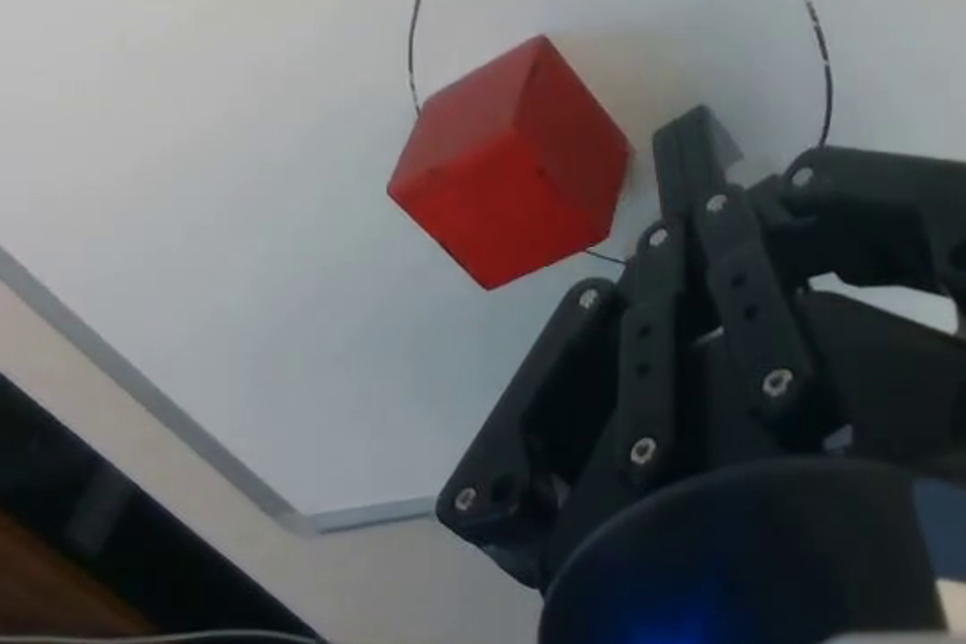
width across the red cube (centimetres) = 6.7
